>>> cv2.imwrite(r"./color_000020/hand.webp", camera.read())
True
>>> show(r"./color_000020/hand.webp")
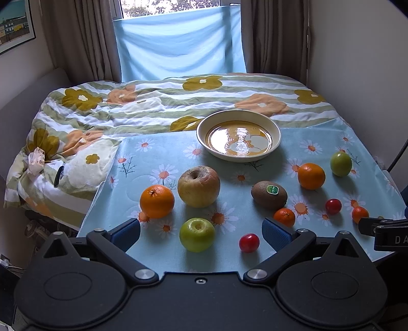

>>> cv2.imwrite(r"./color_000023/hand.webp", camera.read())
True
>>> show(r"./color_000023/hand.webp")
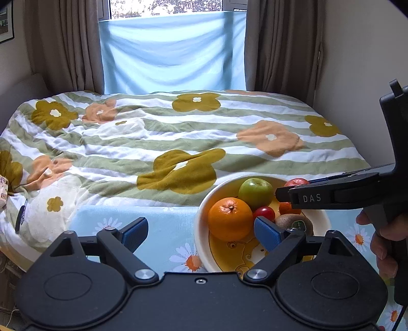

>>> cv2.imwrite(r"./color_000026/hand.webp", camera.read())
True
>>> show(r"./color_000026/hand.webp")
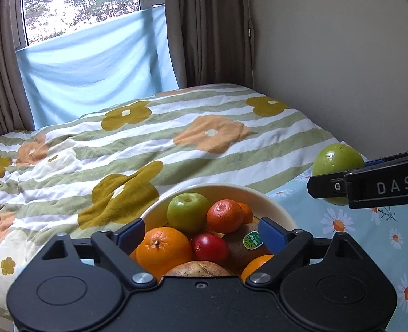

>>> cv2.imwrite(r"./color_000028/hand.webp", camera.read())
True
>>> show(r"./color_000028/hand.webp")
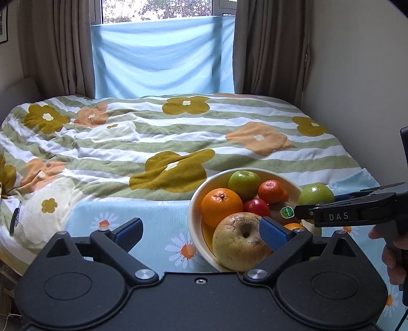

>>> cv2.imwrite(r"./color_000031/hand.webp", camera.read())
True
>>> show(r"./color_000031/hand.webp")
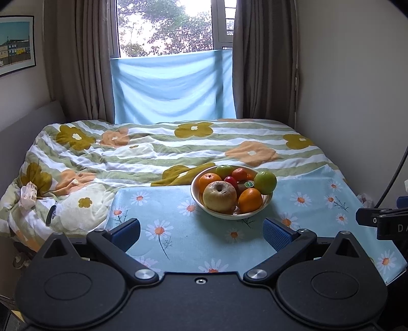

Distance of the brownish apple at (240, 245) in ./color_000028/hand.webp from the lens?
7.5 inches

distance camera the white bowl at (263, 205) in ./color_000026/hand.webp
9.5 inches

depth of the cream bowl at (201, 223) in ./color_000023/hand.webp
9.6 inches

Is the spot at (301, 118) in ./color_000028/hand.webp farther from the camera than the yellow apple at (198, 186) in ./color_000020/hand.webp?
yes

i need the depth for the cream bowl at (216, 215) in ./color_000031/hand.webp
15.3 inches

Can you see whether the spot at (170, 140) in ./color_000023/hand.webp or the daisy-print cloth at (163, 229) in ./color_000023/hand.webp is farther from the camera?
the spot at (170, 140) in ./color_000023/hand.webp

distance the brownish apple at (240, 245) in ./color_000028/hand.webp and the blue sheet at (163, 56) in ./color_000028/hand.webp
57.4 inches

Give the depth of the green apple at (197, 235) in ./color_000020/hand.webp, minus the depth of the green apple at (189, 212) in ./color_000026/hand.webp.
1.6 inches

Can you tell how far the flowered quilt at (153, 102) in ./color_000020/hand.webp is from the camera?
41.5 inches

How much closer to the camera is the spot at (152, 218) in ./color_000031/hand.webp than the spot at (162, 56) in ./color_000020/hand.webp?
39.0 inches

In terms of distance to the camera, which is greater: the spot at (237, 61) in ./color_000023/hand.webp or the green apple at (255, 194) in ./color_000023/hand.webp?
the spot at (237, 61) in ./color_000023/hand.webp

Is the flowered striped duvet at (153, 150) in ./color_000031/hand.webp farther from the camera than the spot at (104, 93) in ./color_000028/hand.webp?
no

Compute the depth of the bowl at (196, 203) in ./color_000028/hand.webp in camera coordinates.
10.7 inches

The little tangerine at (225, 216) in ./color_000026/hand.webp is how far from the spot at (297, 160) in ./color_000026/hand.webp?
19.3 inches

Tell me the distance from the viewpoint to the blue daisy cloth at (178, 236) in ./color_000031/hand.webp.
15.3 inches

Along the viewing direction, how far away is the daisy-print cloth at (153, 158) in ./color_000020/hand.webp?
17.4 inches

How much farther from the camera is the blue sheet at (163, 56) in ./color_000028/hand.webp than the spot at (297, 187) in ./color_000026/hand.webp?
35.9 inches

